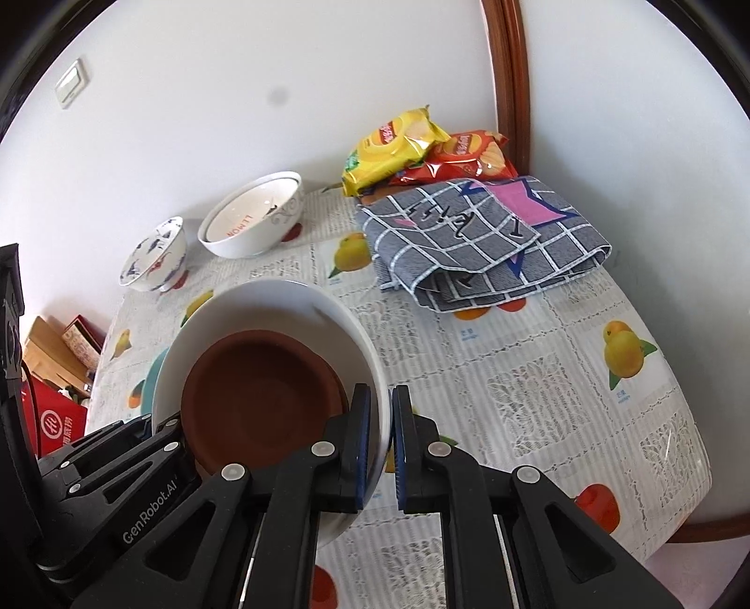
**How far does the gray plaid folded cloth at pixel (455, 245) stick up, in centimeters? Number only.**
6.4

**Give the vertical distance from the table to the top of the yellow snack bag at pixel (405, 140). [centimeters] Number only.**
11.7

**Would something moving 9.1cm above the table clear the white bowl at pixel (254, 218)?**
Yes.

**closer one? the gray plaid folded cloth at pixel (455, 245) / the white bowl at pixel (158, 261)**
gray plaid folded cloth

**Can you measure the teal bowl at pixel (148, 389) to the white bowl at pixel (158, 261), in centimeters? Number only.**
22.1

